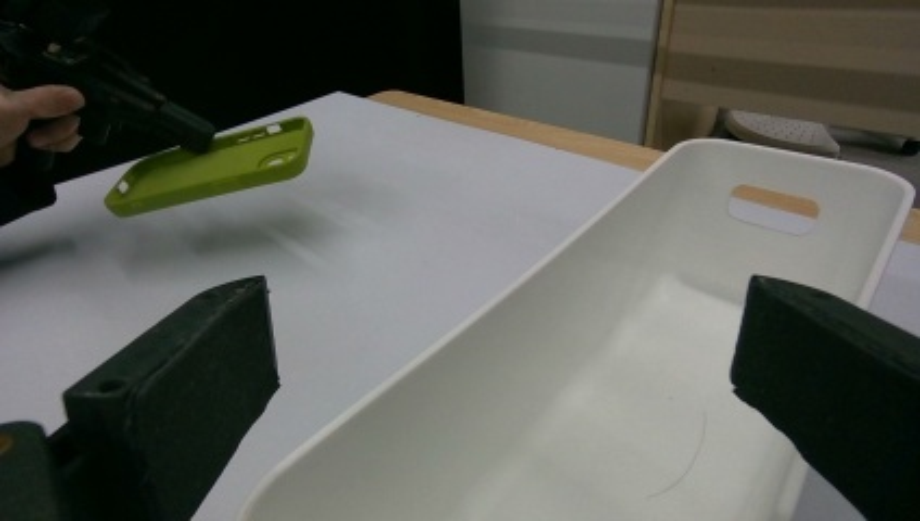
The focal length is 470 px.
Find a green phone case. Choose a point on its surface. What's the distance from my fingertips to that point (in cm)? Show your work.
Where the fingertips would meet: pixel (496, 296), depth ≈ 11.2 cm
Green phone case: pixel (257, 157), depth ≈ 35.2 cm
Forward = object depth - fingertip depth = 35.2 - 11.2 = 24.0 cm
Right of the fingertips ≈ -15.9 cm
Down from the fingertips ≈ -8.6 cm
Straight-line distance = √(forward² + right² + down²) = √(24.0² + (-15.9)² + (-8.6)²) = 30.0 cm
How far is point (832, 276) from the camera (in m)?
0.239
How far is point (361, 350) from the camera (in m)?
0.279
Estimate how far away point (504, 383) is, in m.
0.189
